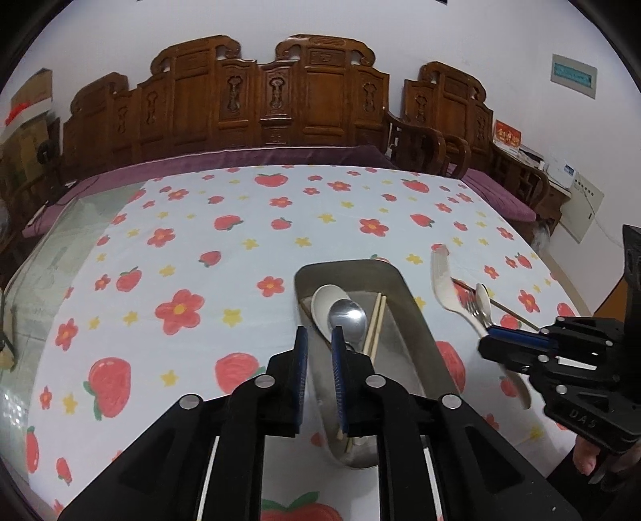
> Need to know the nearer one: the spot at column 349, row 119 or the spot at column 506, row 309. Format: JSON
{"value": "spot at column 506, row 309"}
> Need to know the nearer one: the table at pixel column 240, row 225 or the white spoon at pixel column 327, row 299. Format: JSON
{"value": "white spoon"}
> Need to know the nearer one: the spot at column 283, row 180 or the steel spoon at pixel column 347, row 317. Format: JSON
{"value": "steel spoon at pixel column 347, row 317"}
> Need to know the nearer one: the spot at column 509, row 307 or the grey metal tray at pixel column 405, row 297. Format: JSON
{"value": "grey metal tray at pixel column 405, row 297"}
